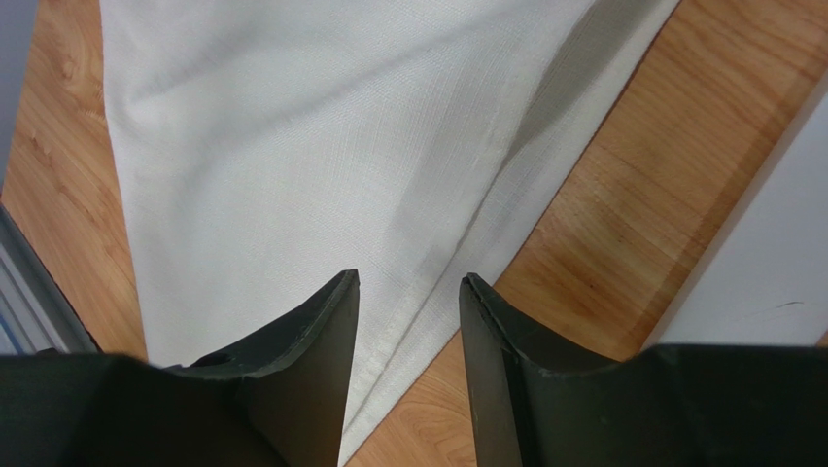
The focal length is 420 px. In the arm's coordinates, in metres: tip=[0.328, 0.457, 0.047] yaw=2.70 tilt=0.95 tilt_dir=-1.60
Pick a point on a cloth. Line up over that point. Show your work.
Cloth: at (352, 133)
Spot straight below the gripper: (442, 269)
Gap right in the image ≈ -0.044 m
Gap up in the image ≈ 0.060 m
Image right, in the arm's axes = (cos(yaw), sin(yaw)) = (cos(2.70), sin(2.70)) = (-0.904, 0.427)
Image up, in the arm's axes = (-sin(yaw), cos(yaw)) = (-0.427, -0.904)
Move = gap right · image right + gap up · image up = -0.044 · (-0.904, 0.427) + 0.060 · (-0.427, -0.904) = (0.014, -0.073) m
Goal = tip + move = (0.328, 0.457) + (0.014, -0.073) = (0.342, 0.384) m
Distance to move = √(0.014² + (-0.073)²) = 0.074 m
Lined up to begin with (within 0.02 m)? 0.074 ≥ 0.02, so no
